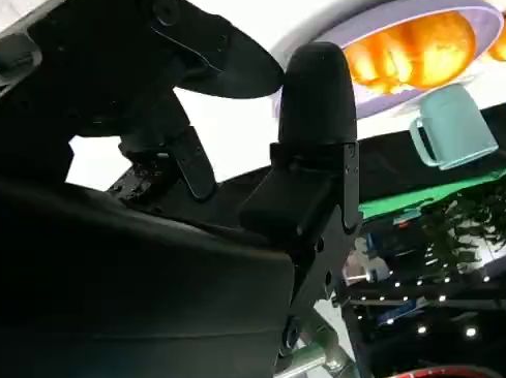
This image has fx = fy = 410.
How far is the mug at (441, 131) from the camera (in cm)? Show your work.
True size ≈ 9.1 cm
Opposite edges: (415, 145), (480, 112)
Size in the image = √((480 − 415)² + (145 − 112)²) = 73 px
Distance from the camera = focal length × true size ÷ size in the image = 410 × 9.1 ÷ 73 = 51.1 cm
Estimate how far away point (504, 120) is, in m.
1.110
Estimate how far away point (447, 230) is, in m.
3.799
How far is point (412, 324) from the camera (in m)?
4.759
